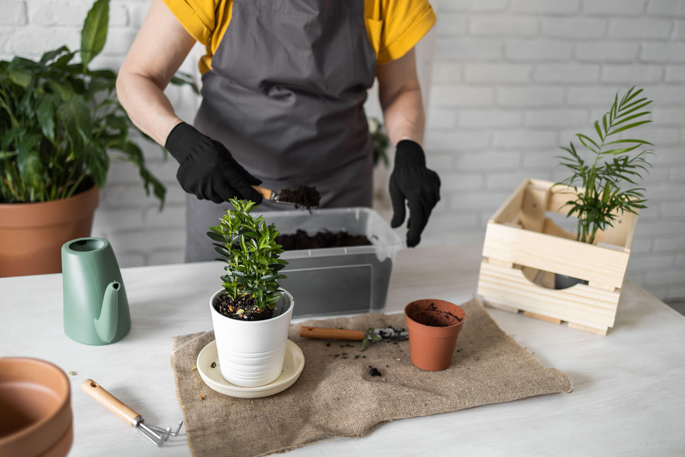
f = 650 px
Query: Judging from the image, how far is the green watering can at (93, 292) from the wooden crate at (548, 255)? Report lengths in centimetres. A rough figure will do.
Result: Approx. 84 cm
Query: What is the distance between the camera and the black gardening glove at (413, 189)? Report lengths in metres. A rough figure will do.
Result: Approx. 1.41 m
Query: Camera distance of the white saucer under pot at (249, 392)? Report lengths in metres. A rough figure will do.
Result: Approx. 1.02 m
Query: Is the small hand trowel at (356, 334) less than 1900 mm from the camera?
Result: Yes
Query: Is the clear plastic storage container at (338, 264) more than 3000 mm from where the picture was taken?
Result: No
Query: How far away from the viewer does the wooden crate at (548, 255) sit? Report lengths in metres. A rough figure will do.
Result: Approx. 1.27 m
